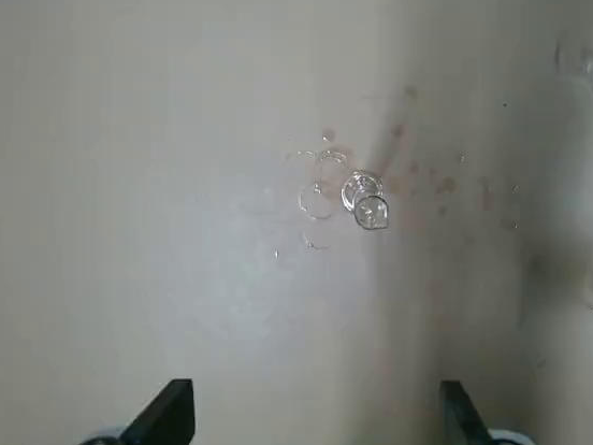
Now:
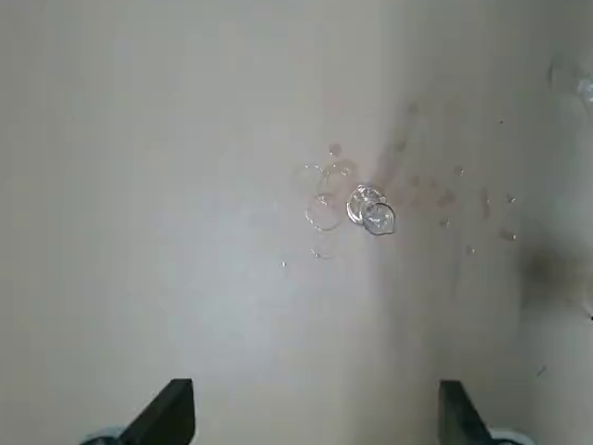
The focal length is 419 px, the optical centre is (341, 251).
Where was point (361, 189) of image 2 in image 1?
[357, 177]
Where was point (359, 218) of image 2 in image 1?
[353, 208]
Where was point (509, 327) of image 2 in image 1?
[509, 319]
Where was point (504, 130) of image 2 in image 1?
[507, 114]
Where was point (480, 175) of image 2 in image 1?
[481, 162]
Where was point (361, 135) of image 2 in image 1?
[356, 120]
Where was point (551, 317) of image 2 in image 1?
[553, 309]
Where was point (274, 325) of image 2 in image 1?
[267, 316]
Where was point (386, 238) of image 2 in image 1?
[380, 231]
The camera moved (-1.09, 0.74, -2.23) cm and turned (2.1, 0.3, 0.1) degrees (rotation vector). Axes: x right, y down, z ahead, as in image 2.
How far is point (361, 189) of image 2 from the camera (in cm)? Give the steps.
Match in image 1: (357, 177)
Lens distortion: small
With the camera's turn undone = (357, 177) rotated by (-2.1, -0.3, -0.1) degrees = (355, 193)
Shift in x = 355 - 361 = -6 px, too small to triangulate
Depth by eye ~ 61.4 cm
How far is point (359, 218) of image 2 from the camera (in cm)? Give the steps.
Match in image 1: (353, 208)
Lens distortion: small
With the camera's turn undone = (353, 208) rotated by (-2.1, -0.3, -0.1) degrees = (351, 223)
Shift in x = 351 - 359 = -8 px, too small to triangulate
Depth by eye ~ 62.1 cm
